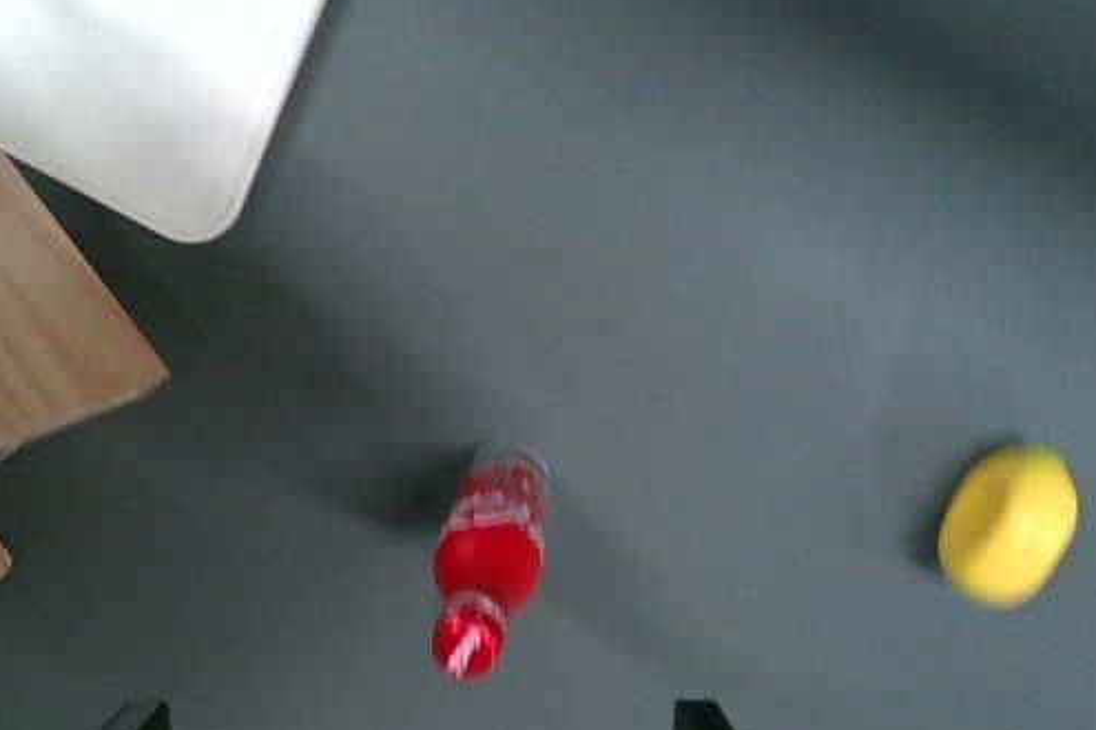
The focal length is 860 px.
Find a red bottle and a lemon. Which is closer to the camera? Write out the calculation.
Red bottle: pixel (488, 567), depth ≈ 37.5 cm
Lemon: pixel (1010, 523), depth ≈ 43.2 cm
Depths: 37.5 < 43.2
Closer: red bottle
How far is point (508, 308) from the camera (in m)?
0.485
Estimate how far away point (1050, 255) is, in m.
0.440
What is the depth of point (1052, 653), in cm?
49.9
